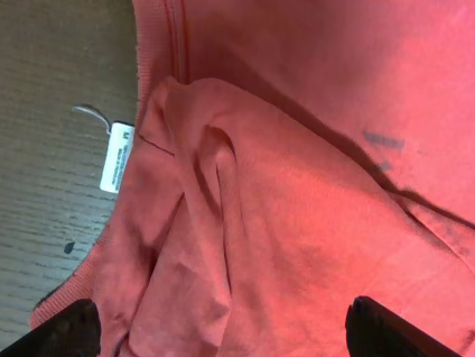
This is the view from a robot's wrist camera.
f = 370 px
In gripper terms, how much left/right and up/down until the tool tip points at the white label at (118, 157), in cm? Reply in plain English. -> That's 4.9cm left and 1.1cm up.
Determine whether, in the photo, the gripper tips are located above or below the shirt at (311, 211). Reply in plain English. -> In the photo, the gripper tips are below the shirt at (311, 211).
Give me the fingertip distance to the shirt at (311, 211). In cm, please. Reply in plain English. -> Around 8.8cm, I'd say.
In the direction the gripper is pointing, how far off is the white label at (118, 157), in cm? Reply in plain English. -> About 8.6cm along the axis.
